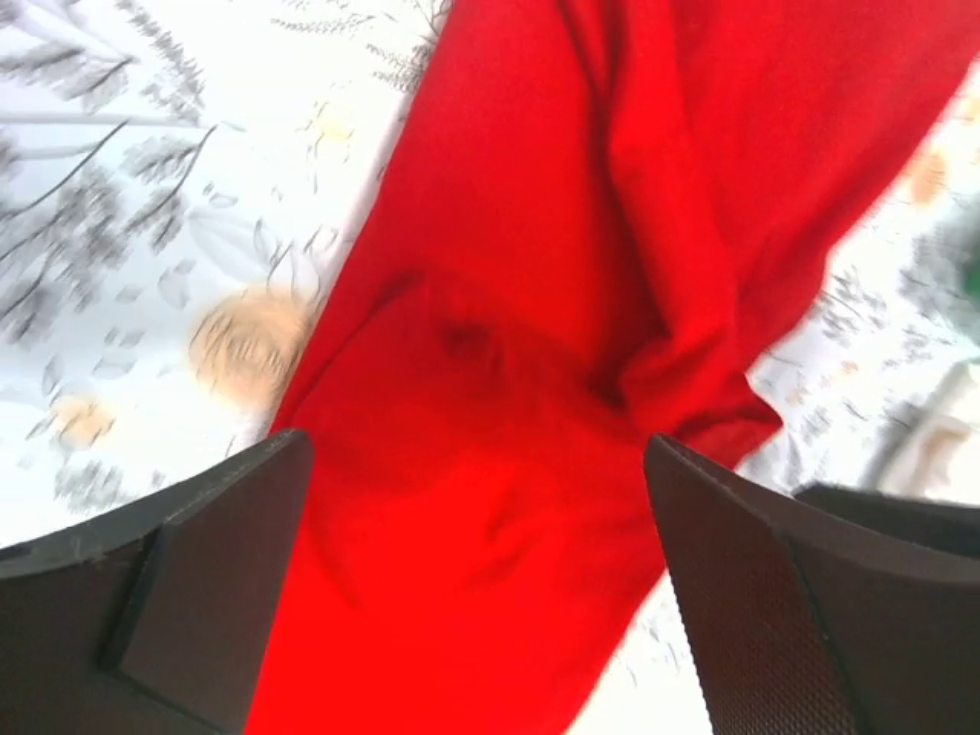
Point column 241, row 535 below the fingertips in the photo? Yes.
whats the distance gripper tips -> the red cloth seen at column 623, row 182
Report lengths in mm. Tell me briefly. Around 106 millimetres to the red cloth.
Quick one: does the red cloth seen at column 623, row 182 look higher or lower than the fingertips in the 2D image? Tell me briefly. In the 2D image, the red cloth seen at column 623, row 182 appears higher than the fingertips.
